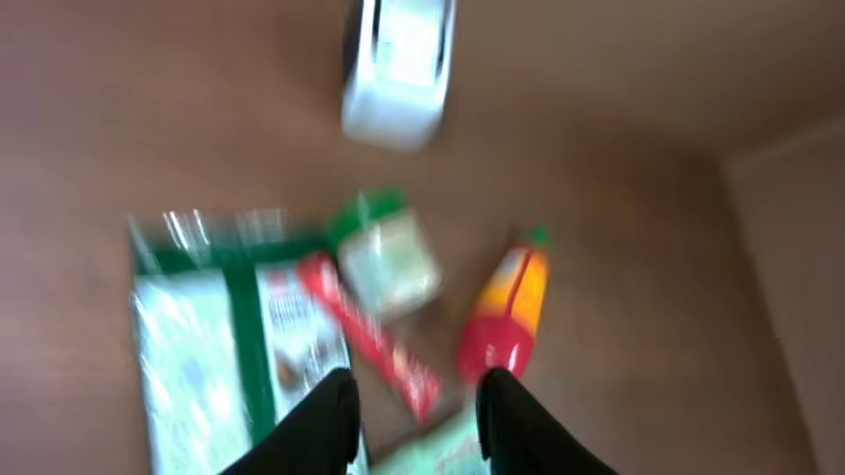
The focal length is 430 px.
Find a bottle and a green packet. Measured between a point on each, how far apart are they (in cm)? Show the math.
Bottle: at (499, 331), depth ≈ 34.3 cm
Green packet: at (242, 343), depth ≈ 28.1 cm
Gap in the image plane ≈ 18.0 cm
Depth gap = 34.3 - 28.1 = 6.2 cm
Distance = √(gap in the image plane² + depth gap²) = √(18.0² + 6.2²) = 19.0 cm
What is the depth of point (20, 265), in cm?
24.9
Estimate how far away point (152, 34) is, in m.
0.335
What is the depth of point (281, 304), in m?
0.300
